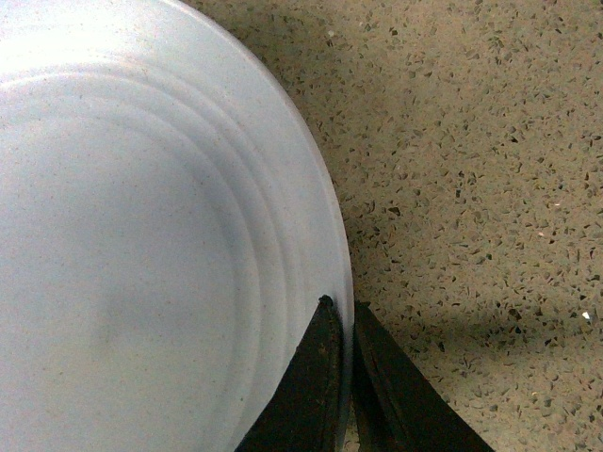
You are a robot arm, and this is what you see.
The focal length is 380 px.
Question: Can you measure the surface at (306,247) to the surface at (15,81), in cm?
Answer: 12.5

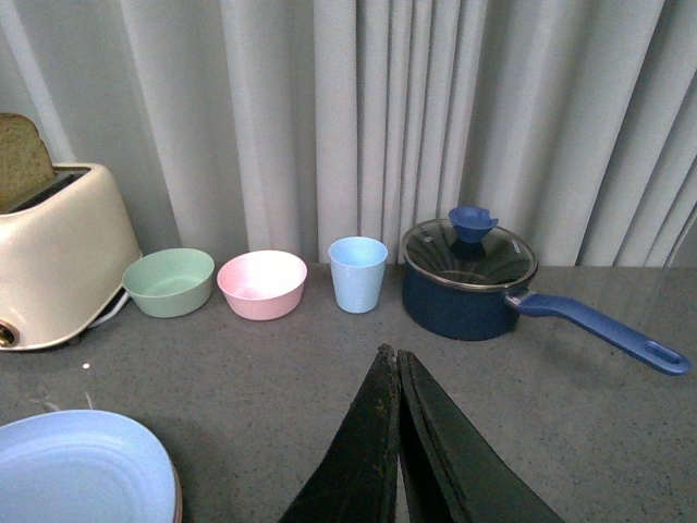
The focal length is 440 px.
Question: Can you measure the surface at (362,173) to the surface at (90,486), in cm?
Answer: 45.7

